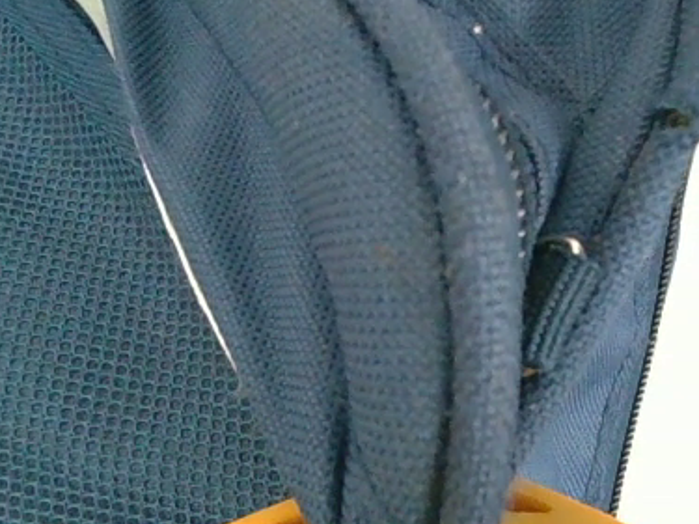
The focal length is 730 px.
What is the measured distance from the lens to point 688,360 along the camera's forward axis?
0.924 ft

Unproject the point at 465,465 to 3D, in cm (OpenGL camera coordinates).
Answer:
(0.9, -1.6, -5.9)

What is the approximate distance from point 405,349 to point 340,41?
0.03 m

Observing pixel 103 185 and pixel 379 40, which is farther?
pixel 103 185

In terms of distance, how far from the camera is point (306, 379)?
74 mm

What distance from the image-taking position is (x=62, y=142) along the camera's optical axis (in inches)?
6.64

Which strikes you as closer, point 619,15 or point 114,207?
point 619,15

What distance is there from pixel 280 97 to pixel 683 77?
42 millimetres

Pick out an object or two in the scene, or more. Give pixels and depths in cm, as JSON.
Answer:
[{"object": "zipper", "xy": [561, 247], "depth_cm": 7.2}]

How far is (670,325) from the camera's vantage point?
285 millimetres

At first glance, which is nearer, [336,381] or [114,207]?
[336,381]

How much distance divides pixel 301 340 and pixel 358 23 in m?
0.03

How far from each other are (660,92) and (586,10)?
0.78 inches

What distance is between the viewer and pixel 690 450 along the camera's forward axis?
0.886 feet

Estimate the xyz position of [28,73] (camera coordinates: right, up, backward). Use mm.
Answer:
(-76, 45, -176)

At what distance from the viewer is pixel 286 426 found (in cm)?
7.6

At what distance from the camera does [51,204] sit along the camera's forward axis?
0.16 meters

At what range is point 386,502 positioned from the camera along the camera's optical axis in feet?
0.20
